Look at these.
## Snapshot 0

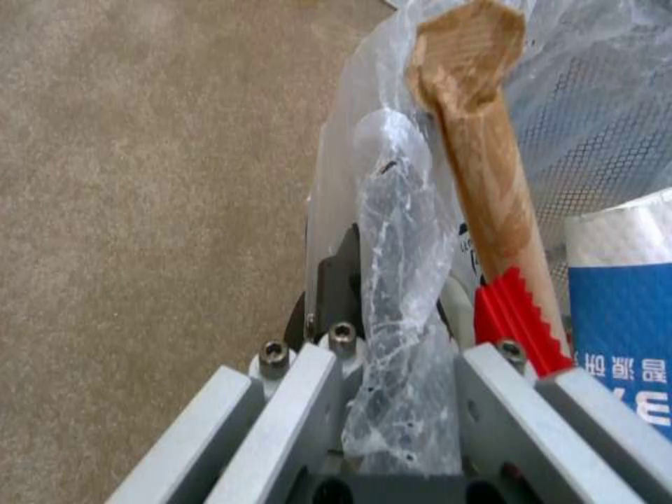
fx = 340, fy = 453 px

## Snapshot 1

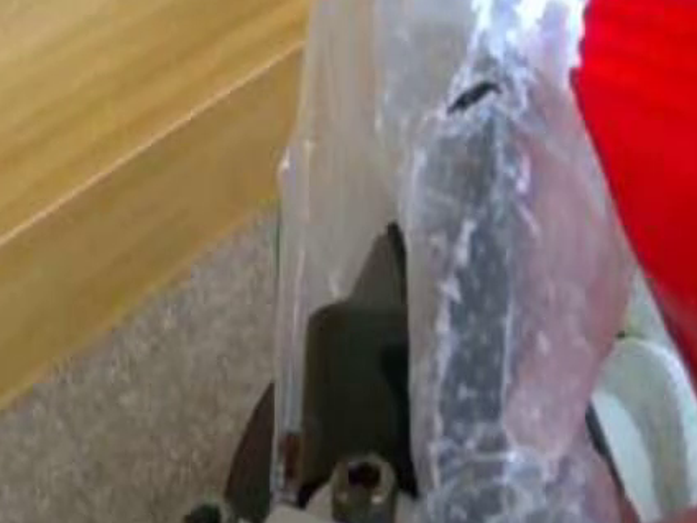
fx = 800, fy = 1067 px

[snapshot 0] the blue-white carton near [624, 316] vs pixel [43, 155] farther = pixel [43, 155]
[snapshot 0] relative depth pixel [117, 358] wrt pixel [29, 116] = -0.123 meters
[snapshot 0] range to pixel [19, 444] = 0.299 meters
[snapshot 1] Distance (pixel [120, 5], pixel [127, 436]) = 0.129 meters
